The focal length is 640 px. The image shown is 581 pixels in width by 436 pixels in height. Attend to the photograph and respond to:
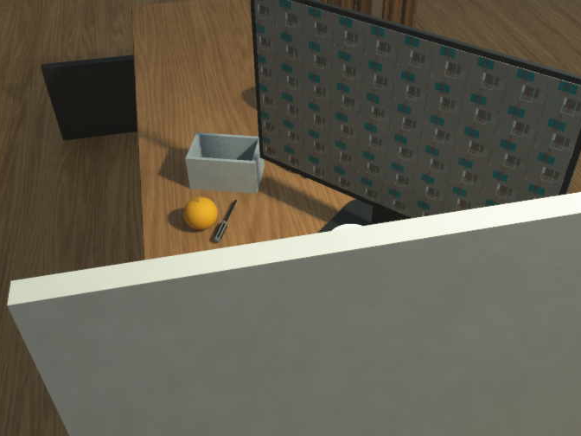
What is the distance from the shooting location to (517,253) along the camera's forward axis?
0.448 metres

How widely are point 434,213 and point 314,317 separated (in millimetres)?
624

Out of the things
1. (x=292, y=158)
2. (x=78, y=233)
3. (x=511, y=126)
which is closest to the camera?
(x=511, y=126)

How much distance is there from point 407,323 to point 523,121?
476 millimetres

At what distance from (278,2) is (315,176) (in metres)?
0.313

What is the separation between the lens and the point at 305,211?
4.036 ft

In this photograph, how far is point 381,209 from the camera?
3.598 ft

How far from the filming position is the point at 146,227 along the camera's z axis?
3.949 ft

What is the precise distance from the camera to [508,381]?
56.3 centimetres

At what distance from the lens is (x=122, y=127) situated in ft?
8.756

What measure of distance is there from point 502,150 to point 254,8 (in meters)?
0.446

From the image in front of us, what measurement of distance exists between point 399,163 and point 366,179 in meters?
0.082

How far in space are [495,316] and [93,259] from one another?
1.836 metres

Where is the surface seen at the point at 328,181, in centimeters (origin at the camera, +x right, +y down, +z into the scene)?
(6.9, -6.5, 113.6)

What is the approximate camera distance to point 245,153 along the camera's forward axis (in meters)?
1.314

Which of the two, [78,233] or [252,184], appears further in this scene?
[78,233]

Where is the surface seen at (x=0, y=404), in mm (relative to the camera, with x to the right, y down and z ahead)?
(-775, 498, 1738)

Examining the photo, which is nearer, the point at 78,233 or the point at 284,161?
the point at 284,161

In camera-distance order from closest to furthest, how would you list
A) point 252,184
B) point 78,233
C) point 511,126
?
point 511,126 < point 252,184 < point 78,233

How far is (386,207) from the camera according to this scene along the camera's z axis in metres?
1.087

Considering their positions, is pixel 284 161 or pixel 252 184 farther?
pixel 252 184

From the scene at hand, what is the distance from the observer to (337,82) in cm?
99.7

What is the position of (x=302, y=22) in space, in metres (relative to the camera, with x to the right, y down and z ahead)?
(0.018, -0.297, 0.974)
